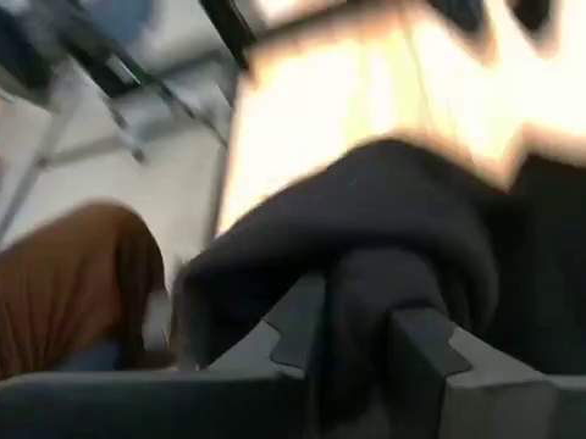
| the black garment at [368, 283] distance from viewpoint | 92 mm |
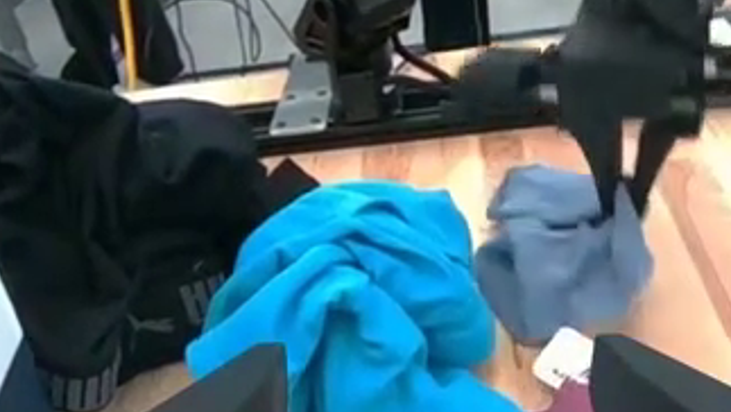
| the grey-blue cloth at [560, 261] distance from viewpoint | 420 mm |
